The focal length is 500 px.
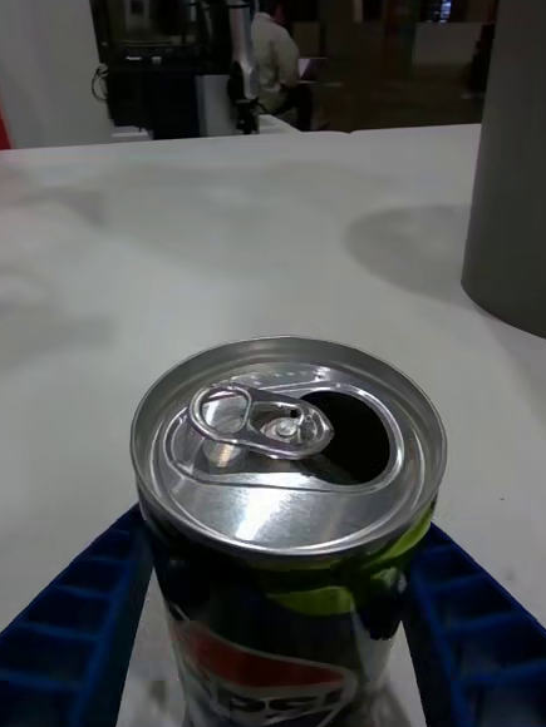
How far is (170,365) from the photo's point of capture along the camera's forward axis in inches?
10.59

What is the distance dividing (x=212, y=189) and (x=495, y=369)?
0.382 m

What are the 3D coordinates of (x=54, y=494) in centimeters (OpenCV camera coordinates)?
(-8.7, 5.2, 19.3)

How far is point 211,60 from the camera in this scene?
2086mm

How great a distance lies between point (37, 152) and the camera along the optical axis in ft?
2.208

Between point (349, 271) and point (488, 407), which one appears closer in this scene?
point (488, 407)

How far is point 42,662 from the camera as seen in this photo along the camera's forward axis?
0.294ft

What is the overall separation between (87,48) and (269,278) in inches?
85.32

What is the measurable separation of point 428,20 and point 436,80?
0.453m

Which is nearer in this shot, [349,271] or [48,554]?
[48,554]

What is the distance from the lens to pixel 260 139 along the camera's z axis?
0.767 m

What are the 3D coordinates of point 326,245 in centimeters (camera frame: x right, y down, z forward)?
(4.5, -10.0, 41.8)

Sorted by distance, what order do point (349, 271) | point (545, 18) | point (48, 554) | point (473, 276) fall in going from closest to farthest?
1. point (48, 554)
2. point (545, 18)
3. point (473, 276)
4. point (349, 271)

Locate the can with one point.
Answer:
[288, 523]

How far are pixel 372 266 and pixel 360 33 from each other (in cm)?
458.1

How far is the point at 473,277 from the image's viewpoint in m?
0.336

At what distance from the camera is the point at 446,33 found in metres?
4.071

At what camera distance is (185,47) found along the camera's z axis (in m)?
2.108
